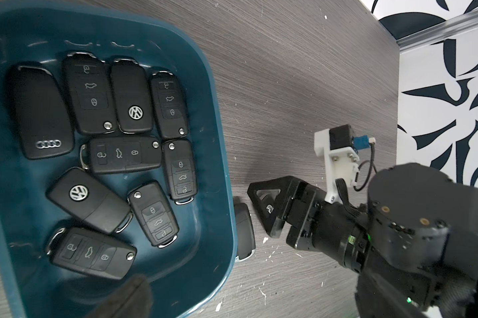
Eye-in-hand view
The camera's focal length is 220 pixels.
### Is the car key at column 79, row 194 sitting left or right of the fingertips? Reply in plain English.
Confirmed: left.

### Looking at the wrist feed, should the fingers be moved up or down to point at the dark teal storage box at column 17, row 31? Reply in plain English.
Direction: up.

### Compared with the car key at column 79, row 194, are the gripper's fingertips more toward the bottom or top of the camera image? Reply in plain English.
The gripper's fingertips are closer to the bottom edge than the car key at column 79, row 194.

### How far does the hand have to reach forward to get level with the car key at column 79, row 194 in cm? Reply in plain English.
Roughly 9.5 centimetres.

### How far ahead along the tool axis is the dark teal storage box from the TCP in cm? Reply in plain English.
Close to 10.8 centimetres.

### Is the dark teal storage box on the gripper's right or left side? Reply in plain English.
For the dark teal storage box, it's left.

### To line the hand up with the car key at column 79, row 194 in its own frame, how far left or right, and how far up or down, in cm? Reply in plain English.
Go 14.4 centimetres left and 2.0 centimetres down.

